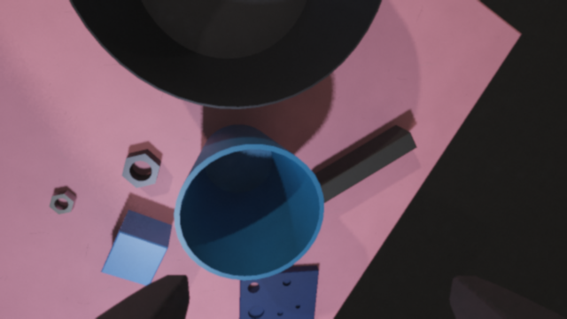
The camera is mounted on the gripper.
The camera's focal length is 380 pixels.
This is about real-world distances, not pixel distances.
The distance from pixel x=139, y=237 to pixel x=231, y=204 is 0.074m.
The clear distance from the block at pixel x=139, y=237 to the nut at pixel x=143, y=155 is 0.026m.
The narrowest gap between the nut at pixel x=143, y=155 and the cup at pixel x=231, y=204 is 0.029m.
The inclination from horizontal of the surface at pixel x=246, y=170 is 0°.
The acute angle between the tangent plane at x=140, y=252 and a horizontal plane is 0°.
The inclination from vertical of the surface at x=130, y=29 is 16°.
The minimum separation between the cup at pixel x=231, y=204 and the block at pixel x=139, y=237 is 0.045m.
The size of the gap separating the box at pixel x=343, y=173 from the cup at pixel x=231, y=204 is 0.026m.
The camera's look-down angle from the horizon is 68°.
